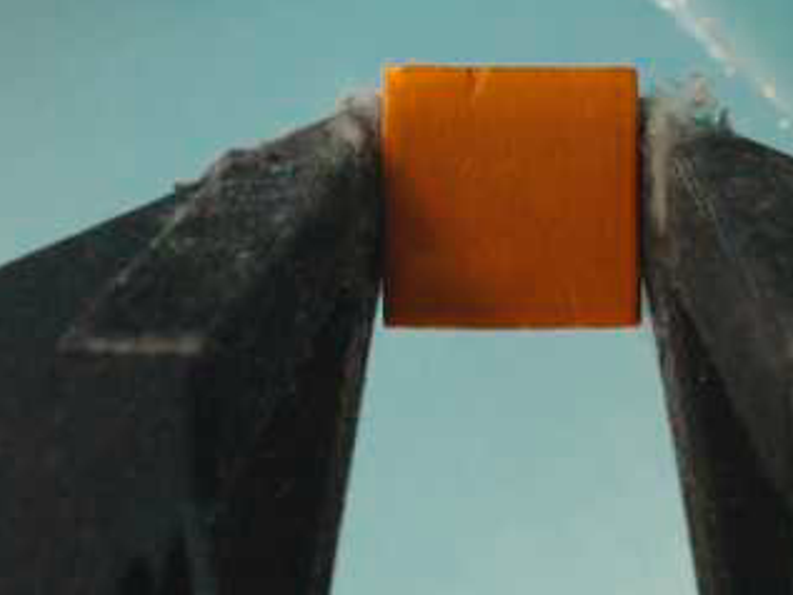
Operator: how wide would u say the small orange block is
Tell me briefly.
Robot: The breadth of the small orange block is about 0.022 m.
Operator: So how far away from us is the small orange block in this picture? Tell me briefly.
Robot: The distance between the lens and the small orange block is 0.140 m.
